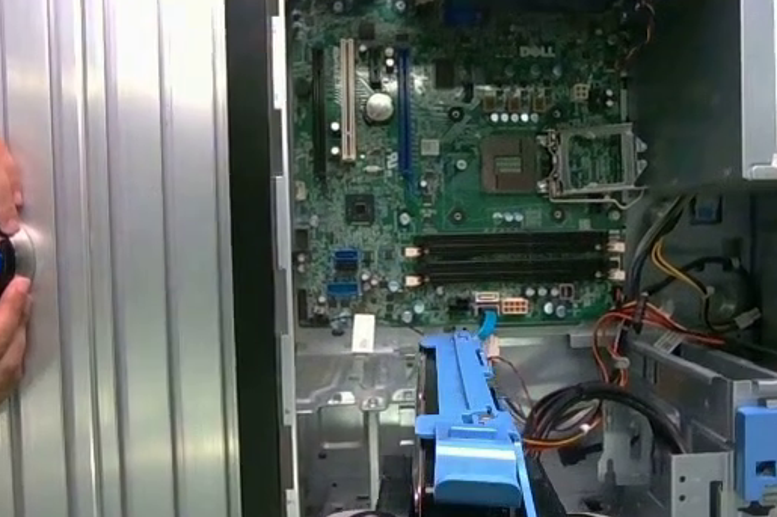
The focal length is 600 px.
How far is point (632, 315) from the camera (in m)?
0.41
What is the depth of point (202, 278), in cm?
45.1
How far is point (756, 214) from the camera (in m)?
0.46
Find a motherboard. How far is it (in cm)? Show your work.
Pixel: (468, 163)
Edges: (465, 23), (470, 320)
Span in the image = sqrt((470 - 465)^2 + (320 - 23)^2) = 297 px
Physical span ≈ 21.8 cm
Distance from the camera = focal length * physical span / span in the image = 600 * 21.8 / 297 = 44.0 cm
